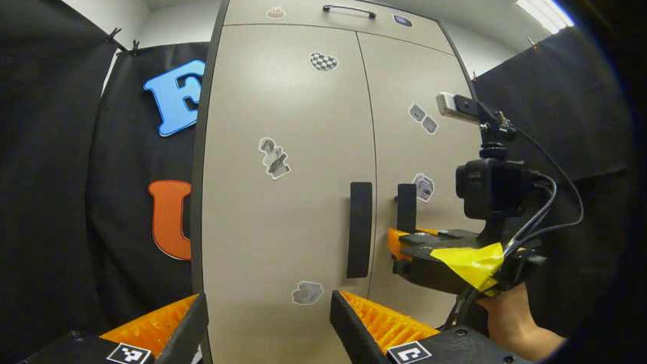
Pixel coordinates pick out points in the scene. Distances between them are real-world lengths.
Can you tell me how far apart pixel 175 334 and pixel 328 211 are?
265mm

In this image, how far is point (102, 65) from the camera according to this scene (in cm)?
49.0

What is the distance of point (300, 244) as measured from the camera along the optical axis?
316 millimetres

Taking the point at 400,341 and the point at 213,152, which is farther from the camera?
the point at 213,152

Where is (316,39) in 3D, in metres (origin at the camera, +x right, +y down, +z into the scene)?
(0.003, -0.279, 0.359)

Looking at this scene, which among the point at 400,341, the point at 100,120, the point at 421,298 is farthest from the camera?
the point at 100,120

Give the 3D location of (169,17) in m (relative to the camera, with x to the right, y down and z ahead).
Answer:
(-0.843, -1.174, 0.938)

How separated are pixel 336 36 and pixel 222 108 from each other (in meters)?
0.257

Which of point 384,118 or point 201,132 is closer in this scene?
point 201,132

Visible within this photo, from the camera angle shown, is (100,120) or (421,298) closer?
(421,298)

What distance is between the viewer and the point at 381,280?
335 millimetres

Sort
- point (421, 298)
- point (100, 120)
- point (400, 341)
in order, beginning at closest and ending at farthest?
point (400, 341), point (421, 298), point (100, 120)

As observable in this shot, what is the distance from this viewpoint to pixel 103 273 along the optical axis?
443mm

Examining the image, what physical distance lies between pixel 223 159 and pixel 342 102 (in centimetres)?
19.7

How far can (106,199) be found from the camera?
1.636ft

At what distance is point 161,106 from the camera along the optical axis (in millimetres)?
640

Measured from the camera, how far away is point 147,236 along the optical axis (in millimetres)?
539

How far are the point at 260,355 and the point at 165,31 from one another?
1640 millimetres

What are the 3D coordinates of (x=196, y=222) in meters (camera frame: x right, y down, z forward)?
(-0.161, 0.060, 0.280)

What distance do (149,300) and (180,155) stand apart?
517 mm

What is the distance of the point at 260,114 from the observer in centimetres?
31.8

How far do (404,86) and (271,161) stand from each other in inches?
10.67

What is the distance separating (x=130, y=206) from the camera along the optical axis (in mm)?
534
